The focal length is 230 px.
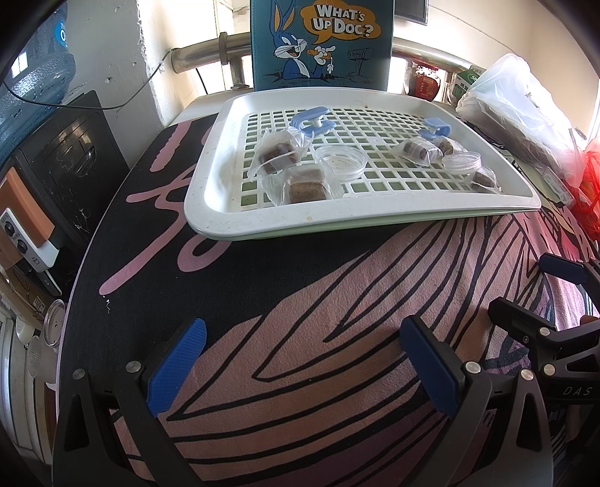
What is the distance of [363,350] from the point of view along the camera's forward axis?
4.16 inches

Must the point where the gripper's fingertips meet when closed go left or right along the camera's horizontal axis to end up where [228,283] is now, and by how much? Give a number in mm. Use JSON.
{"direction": "left", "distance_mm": 42}

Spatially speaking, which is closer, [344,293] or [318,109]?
[344,293]

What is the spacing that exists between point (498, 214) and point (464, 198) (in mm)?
47

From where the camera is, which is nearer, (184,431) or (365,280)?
(184,431)

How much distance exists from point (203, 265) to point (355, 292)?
0.094 metres

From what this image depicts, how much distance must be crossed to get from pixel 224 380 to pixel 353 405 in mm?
63

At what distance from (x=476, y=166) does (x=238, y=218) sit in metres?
0.207

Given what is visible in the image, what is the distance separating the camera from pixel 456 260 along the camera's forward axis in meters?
0.136

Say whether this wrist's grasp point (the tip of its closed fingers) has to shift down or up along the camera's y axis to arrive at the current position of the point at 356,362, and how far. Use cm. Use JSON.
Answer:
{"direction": "down", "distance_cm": 2.0}

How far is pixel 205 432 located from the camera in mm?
78

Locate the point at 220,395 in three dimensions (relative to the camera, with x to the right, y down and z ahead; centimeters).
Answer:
(-3.9, 7.0, 9.1)

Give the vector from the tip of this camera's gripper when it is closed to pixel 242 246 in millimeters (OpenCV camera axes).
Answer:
(-38, -38, 13)

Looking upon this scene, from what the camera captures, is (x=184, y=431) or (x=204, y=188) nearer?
(x=184, y=431)

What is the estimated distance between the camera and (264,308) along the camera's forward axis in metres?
0.120

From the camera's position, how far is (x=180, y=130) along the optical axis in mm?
266

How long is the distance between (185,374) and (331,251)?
0.107 metres

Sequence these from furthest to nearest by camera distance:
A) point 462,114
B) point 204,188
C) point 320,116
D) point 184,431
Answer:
1. point 462,114
2. point 320,116
3. point 204,188
4. point 184,431

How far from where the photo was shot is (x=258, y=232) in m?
0.105

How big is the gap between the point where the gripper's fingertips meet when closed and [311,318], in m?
0.015

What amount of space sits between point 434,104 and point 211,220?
0.371 m

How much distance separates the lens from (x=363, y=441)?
77 mm

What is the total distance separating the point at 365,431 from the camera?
0.080 m

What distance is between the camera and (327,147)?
0.190 metres

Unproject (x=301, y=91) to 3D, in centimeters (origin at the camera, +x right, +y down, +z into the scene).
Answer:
(0.0, -21.4, 25.5)

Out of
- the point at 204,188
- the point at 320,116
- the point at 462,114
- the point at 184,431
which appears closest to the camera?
the point at 184,431

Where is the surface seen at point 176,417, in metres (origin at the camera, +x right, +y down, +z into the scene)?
(-0.063, 0.084, 0.081)
